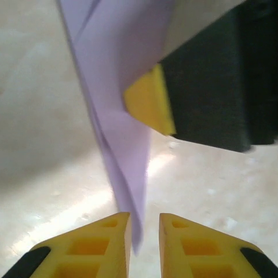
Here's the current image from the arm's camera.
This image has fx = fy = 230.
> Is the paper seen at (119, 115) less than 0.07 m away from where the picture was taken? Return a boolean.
false
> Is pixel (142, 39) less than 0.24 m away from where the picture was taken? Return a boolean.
true
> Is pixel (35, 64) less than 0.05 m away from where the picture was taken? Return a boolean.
false
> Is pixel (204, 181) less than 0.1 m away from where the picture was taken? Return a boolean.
false
